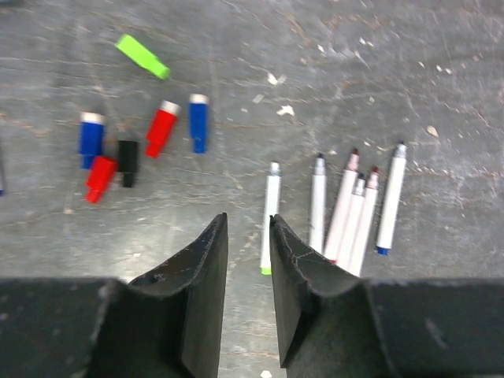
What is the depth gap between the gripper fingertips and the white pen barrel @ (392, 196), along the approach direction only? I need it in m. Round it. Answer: 0.06 metres
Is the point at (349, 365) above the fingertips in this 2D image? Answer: no
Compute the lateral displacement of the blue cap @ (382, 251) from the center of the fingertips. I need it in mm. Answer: 98 millimetres right
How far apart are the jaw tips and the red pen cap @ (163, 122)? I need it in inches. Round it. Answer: 4 inches
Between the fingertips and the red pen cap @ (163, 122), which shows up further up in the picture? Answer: the red pen cap @ (163, 122)
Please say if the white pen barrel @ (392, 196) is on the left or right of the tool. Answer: right
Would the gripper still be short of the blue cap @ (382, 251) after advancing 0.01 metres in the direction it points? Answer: yes
